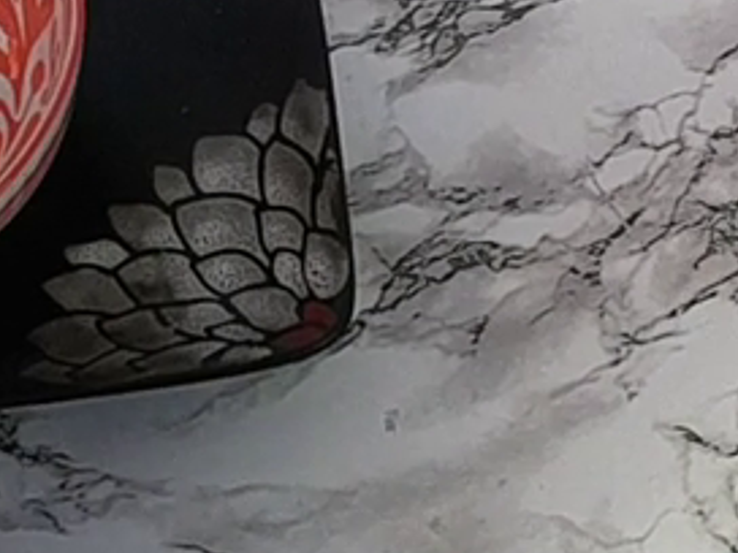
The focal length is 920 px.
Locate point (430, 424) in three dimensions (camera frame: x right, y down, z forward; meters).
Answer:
(0.015, 0.036, 0.224)

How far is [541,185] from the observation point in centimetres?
24.6

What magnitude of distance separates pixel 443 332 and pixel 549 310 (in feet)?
0.09

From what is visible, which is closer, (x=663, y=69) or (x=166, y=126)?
(x=166, y=126)

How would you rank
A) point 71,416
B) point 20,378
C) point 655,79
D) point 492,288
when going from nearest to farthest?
1. point 20,378
2. point 71,416
3. point 492,288
4. point 655,79

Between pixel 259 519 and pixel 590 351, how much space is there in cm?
9.4

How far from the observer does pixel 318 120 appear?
219 millimetres

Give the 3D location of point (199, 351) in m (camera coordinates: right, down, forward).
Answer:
(-0.037, 0.017, 0.199)

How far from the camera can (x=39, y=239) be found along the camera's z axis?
0.714ft

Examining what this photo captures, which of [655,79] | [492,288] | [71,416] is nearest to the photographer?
[71,416]

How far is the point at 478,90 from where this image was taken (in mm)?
253

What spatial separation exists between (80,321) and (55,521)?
0.05 metres

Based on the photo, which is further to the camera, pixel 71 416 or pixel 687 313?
pixel 687 313

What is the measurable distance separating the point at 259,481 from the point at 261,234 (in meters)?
0.06

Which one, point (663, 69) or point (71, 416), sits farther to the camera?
point (663, 69)

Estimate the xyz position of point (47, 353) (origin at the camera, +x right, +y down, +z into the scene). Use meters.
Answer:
(-0.073, 0.018, 0.200)

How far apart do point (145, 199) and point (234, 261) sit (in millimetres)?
30

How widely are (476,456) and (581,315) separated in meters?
0.05

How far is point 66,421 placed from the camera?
0.21m

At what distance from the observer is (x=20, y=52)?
0.680 feet

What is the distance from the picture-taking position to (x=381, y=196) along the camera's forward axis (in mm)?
241

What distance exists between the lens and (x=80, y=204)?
22.2 cm

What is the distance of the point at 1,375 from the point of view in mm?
195
